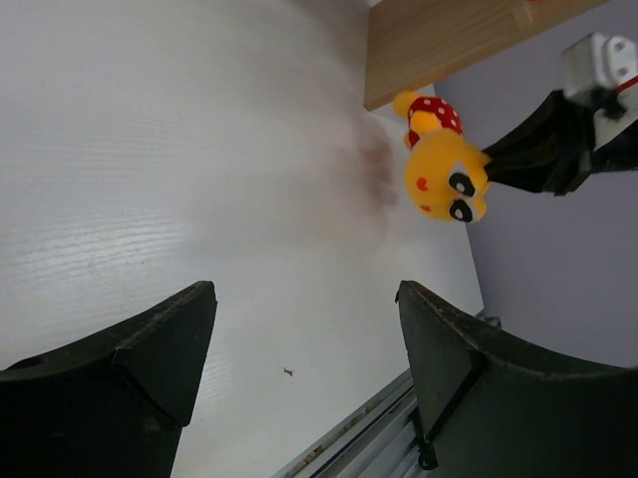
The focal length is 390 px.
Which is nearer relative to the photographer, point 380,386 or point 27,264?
point 27,264

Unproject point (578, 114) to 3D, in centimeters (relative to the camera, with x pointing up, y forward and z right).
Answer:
(10.6, 31.3, 20.9)

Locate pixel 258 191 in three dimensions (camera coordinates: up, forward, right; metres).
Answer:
(0.048, 0.356, -0.057)

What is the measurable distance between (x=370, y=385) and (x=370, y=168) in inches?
10.67

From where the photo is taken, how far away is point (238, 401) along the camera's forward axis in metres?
0.300

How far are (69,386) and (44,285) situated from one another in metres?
0.191

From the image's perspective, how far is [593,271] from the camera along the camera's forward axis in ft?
2.231

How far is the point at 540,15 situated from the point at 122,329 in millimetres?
477

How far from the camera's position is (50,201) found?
227mm

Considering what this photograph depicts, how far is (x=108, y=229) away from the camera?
24.9 cm

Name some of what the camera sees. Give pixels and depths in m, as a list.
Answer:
- held toy [446,178]: 0.382 m

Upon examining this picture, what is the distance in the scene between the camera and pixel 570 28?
0.657m

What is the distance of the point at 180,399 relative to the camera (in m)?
0.112

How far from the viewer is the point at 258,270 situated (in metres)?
0.339

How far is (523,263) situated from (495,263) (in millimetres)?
51

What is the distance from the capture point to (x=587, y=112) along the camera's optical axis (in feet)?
0.995

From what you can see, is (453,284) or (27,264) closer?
(27,264)

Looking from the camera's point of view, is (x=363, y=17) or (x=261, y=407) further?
(x=363, y=17)
